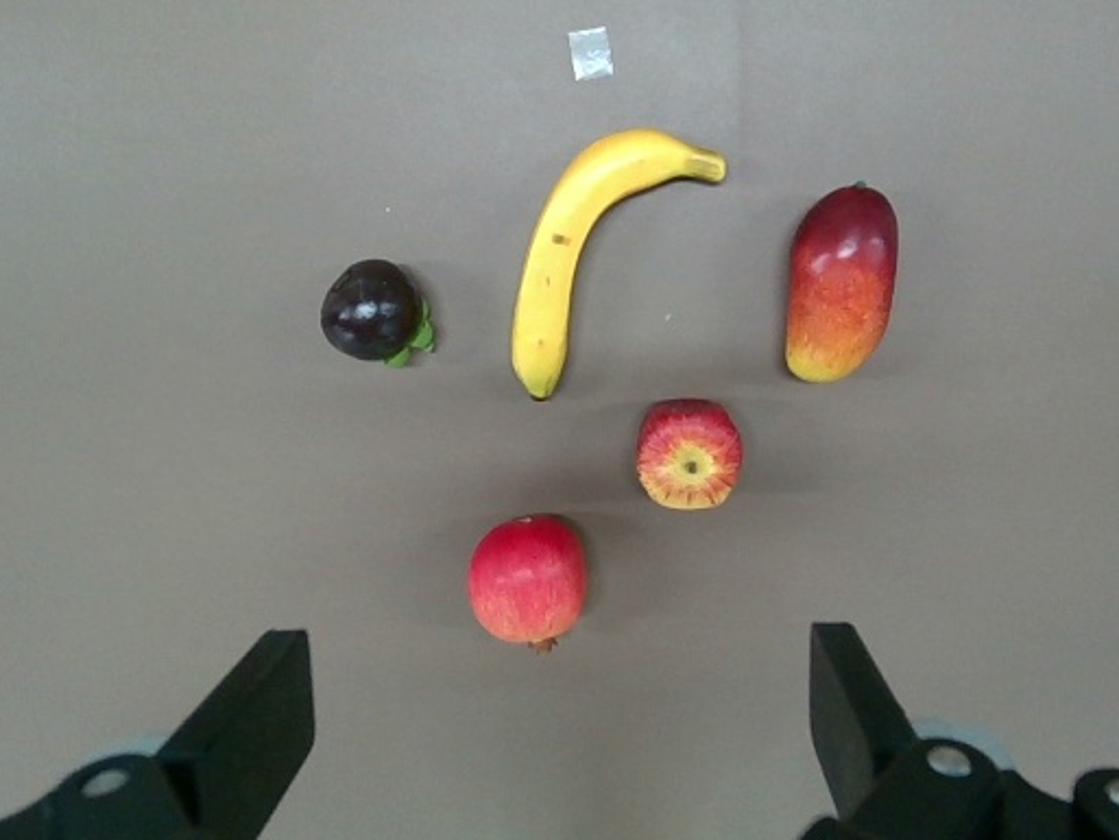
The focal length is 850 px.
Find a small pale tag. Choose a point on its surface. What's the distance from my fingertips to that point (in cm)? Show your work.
Where the fingertips would meet: at (566, 645), depth ~ 16.4 cm
Small pale tag: at (592, 55), depth ~ 52.6 cm
Forward = object depth - fingertip depth = 52.6 - 16.4 = 36.2 cm
Right of the fingertips ~ -0.7 cm
Down from the fingertips ~ -23.0 cm
Total distance = sqrt(forward**2 + right**2 + down**2) = sqrt(36.2**2 + (-0.7)**2 + (-23.0)**2) = 42.9 cm
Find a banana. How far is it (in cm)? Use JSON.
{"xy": [579, 241], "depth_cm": 51.5}
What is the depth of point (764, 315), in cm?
55.1
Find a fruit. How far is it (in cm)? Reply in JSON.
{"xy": [528, 581], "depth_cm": 51.6}
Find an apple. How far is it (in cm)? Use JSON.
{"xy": [690, 452], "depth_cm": 50.5}
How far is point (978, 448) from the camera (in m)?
0.561
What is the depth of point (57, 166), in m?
0.547
